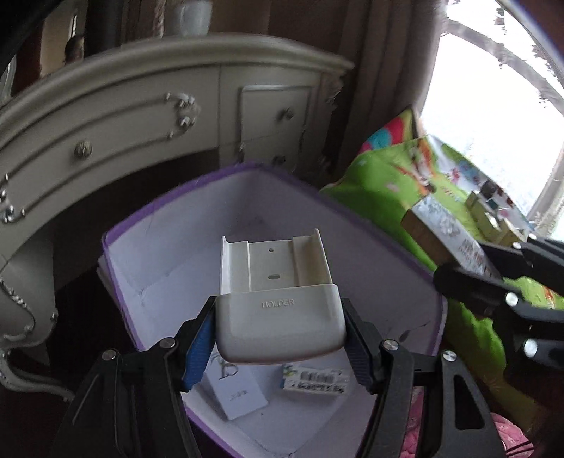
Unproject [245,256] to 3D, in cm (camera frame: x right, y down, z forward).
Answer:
(-2.0, 0.8, 12.9)

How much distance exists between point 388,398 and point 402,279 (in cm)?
21.3

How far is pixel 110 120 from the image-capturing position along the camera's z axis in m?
0.20

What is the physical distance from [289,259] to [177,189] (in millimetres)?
203

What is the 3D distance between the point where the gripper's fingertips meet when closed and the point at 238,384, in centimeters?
12.7

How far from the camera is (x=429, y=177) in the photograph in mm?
418

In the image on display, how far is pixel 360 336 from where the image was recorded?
0.267 ft

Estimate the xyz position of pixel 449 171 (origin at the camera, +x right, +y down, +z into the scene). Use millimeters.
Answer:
(521, -215, 484)

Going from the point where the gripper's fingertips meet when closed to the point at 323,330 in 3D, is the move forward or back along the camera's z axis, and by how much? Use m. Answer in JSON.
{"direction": "back", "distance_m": 0.040}

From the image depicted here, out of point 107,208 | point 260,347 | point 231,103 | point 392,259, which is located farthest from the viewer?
point 107,208

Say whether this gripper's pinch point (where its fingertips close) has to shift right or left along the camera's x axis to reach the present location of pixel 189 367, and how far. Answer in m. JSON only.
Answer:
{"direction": "left", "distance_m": 0.033}

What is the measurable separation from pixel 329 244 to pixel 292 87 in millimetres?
331

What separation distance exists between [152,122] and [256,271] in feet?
1.00

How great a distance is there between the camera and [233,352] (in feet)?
0.29

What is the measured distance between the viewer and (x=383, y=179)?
0.27 meters

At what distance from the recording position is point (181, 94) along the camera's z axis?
0.25 m

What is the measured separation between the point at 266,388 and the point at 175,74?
1.408 ft

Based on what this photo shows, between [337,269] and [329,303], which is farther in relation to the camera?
[337,269]

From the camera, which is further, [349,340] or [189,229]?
[189,229]

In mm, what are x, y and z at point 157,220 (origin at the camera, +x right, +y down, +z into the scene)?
(-152, -27, 242)

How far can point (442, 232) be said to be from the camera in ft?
0.34

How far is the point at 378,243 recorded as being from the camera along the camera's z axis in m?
0.23

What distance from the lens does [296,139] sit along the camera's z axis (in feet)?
1.61

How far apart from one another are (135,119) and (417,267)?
16.82 inches

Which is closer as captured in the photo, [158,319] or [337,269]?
[158,319]

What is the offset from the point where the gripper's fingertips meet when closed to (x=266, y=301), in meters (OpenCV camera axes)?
(-0.005, -0.007, -0.030)

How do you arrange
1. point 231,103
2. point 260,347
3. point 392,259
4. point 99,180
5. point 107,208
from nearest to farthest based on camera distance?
point 260,347 < point 392,259 < point 99,180 < point 231,103 < point 107,208
